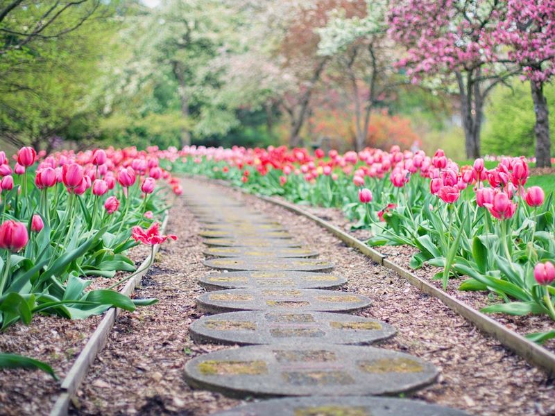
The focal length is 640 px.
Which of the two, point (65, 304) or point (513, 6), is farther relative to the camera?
point (513, 6)

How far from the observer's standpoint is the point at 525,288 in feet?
13.7

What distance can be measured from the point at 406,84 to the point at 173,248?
17.9 metres

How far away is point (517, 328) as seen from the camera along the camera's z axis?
406cm

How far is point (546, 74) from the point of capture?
11266 millimetres

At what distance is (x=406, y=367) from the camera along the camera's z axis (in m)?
3.52

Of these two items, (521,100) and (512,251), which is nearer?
(512,251)

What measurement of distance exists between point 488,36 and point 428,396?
10.5m

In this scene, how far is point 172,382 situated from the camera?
346 centimetres

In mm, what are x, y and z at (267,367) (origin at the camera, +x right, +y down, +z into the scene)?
(-54, 860, 3469)

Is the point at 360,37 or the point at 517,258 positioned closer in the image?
the point at 517,258

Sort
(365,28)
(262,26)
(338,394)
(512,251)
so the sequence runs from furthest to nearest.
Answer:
(262,26) → (365,28) → (512,251) → (338,394)

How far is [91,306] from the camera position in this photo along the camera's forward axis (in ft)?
13.9

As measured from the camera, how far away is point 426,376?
133 inches

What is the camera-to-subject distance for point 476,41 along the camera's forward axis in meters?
13.2

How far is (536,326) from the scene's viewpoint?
13.4ft

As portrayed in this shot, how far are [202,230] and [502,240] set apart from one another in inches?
225

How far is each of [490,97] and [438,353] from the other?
67.5 feet

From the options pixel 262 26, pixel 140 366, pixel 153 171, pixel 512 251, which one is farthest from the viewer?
pixel 262 26

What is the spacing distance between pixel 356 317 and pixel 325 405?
63.4 inches

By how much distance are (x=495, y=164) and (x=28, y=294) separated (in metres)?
10.6

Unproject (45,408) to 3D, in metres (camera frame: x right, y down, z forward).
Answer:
(-1.06, 0.91, 2.92)

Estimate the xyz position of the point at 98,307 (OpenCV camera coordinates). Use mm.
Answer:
(-1173, 651, 4199)
